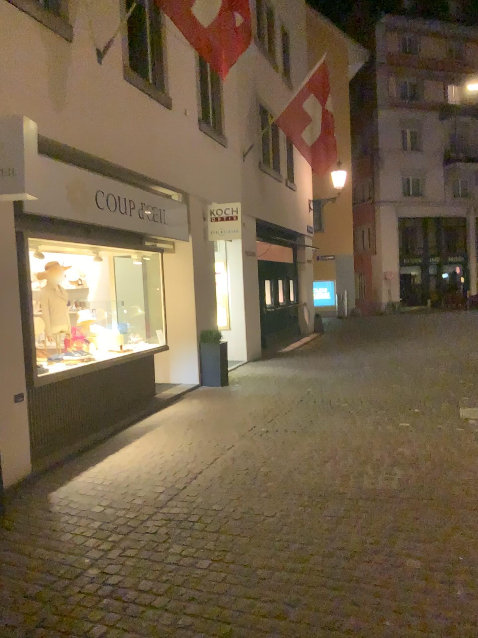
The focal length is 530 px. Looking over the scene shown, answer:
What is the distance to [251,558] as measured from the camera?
3.12 meters

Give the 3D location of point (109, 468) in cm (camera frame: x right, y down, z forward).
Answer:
(-116, 141, 476)

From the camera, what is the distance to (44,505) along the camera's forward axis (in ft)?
13.3

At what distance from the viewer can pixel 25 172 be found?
13.1 feet

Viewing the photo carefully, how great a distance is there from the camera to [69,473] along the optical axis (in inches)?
183

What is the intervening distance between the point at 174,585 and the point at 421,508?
172 cm

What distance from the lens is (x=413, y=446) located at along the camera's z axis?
4.78 meters

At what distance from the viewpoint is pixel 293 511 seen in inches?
146

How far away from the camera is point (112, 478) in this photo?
14.9 feet

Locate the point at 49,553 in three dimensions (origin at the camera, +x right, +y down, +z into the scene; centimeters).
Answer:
(-121, 155, 339)

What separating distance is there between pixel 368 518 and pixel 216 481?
136 centimetres

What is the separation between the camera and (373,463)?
14.6 ft

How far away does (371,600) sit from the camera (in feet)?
8.59

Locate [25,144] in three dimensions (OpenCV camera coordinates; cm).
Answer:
(-161, -126, 399)

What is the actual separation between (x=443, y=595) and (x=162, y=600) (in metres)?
1.43
